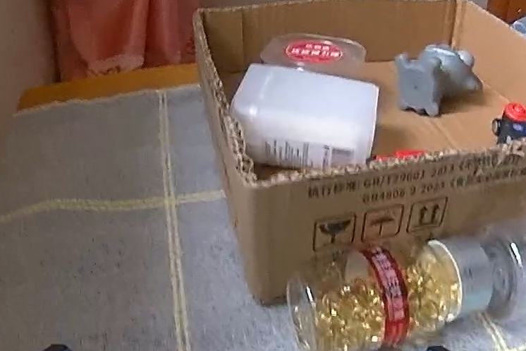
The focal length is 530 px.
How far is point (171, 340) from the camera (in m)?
0.246
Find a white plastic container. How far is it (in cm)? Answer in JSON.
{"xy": [295, 119], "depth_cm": 28.8}
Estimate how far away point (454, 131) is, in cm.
34.2
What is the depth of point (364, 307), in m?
0.216
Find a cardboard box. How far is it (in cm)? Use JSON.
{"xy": [290, 215], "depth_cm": 22.1}
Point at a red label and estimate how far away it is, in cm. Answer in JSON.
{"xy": [396, 313], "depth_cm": 21.3}
